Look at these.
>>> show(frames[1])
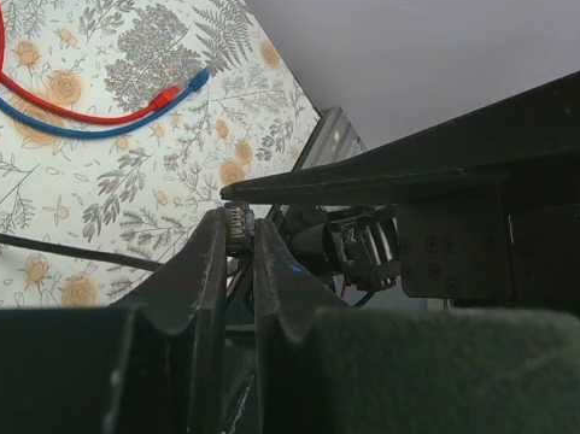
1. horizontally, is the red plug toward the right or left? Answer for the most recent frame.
Left.
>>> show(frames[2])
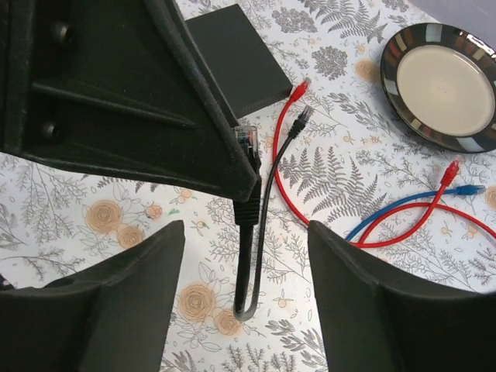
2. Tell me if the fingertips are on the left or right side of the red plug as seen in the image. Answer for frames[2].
Left.
